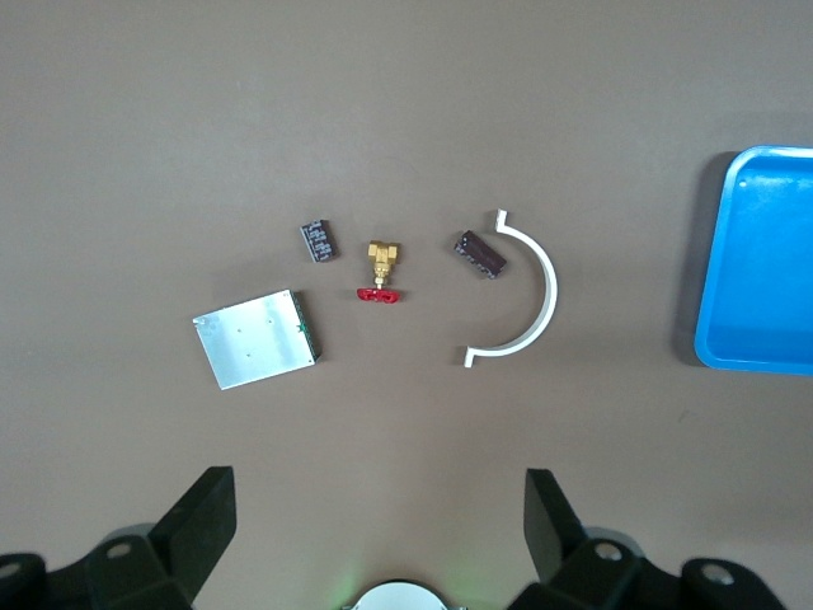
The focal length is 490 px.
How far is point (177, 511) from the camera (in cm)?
12.3
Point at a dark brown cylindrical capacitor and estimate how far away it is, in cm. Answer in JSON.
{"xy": [480, 252], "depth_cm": 59.1}
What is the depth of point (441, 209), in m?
0.605
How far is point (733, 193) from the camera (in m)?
0.584
